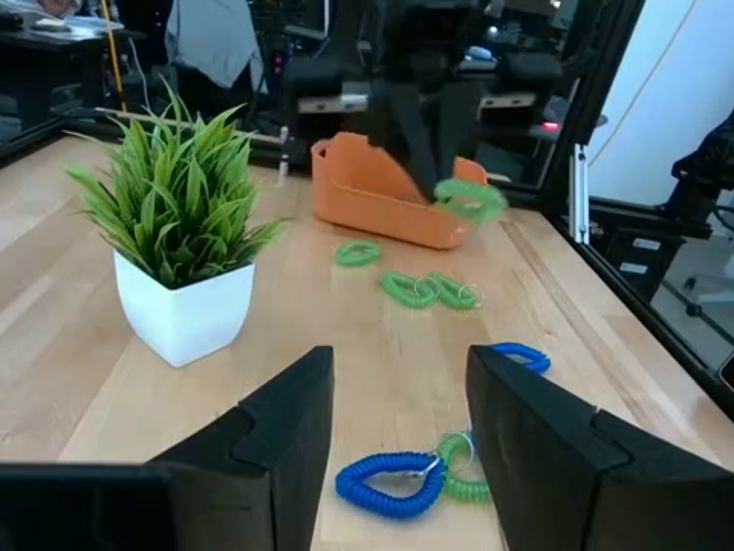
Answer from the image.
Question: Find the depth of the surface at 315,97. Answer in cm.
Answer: 32.6 centimetres

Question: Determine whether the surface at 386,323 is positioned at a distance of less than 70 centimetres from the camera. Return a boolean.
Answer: true

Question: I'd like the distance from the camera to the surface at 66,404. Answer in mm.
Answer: 284 millimetres

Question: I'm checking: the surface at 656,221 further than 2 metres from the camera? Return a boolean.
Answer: false

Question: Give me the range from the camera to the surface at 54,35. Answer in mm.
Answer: 1537 millimetres

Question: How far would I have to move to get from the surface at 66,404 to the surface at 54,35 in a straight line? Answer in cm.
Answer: 170.8 centimetres

